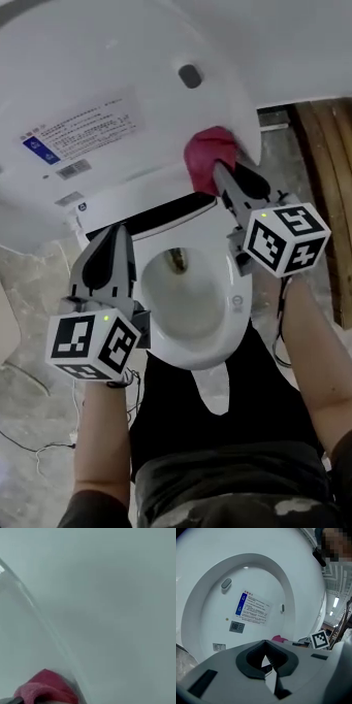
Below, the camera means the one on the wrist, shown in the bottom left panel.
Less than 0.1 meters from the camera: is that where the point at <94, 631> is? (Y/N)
N
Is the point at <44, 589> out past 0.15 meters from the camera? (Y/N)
Y
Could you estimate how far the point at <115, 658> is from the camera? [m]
0.203 meters
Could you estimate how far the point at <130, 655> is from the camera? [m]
0.211 meters
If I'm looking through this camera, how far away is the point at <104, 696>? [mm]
185 millimeters
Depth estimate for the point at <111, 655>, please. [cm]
20.2 centimeters
